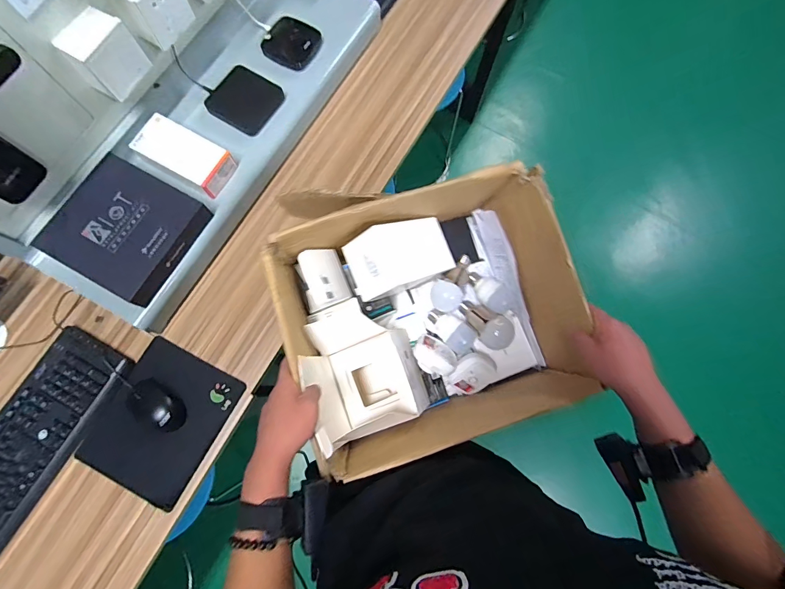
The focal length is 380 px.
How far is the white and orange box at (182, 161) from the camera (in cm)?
69.8
